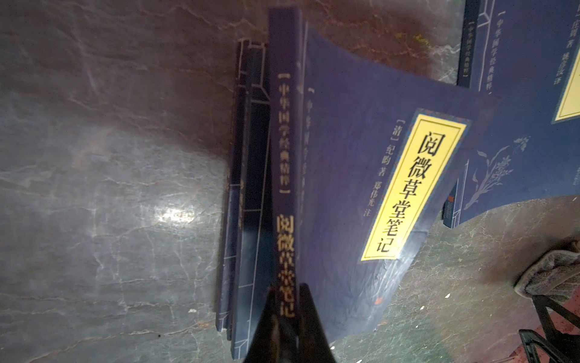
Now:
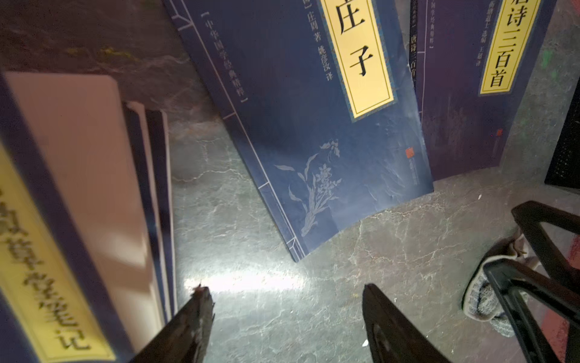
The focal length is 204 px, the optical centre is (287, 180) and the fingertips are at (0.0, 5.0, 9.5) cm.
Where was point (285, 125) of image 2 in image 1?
[501, 118]
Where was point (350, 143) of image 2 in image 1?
[537, 141]
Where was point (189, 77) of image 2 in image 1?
[452, 66]
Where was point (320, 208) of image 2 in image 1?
[485, 190]
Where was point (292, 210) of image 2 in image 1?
[468, 188]
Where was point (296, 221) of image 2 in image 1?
[466, 197]
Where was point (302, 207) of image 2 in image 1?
[475, 187]
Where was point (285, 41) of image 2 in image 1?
[543, 44]
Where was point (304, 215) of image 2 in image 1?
[473, 193]
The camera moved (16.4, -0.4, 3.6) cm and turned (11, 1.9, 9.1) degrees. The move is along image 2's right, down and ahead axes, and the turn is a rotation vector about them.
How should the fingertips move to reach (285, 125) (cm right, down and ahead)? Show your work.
In image 1: (501, 118)
Lens distortion: small
Corrected for the turn = (501, 118) rotated by (-11, -1.9, -9.1) degrees = (469, 131)
Shift in x = 469 − 285 = 184 px
Pixels from centre = 469 − 287 = 182 px
Depth = (focal length × move right − pixels from centre × move ahead) ÷ shift = (204 × 16.4 − 182 × 3.6) ÷ 184 = (3345.6 − 655.2) ÷ 184 = 2690.4 ÷ 184 = 14.6 cm
Right of the camera ≈ -0.1 cm
Down from the camera ≈ -3.7 cm
From the fingertips = (right, down, depth) − fingertips = (-0.1, -3.7, 14.6) − (0.0, 5.0, 9.5) = (-0.1, -8.7, 5.1) cm
Between the fingers? no
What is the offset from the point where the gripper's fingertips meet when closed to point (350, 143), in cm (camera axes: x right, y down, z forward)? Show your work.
In image 1: (537, 141)
Lens distortion: small
Corrected for the turn = (537, 141) rotated by (-11, -1.9, -9.1) degrees = (507, 146)
Shift in x = 507 − 350 = 157 px
Pixels from centre = 507 − 287 = 220 px
Depth = (focal length × move right − pixels from centre × move ahead) ÷ shift = (204 × 16.4 − 220 × 3.6) ÷ 157 = (3345.6 − 792) ÷ 157 = 2553.6 ÷ 157 = 16.3 cm
Right of the camera ≈ 5.0 cm
Down from the camera ≈ -2.8 cm
From the fingertips = (right, down, depth) − fingertips = (5.0, -2.8, 16.3) − (0.0, 5.0, 9.5) = (5.0, -7.8, 6.8) cm
Between the fingers? no
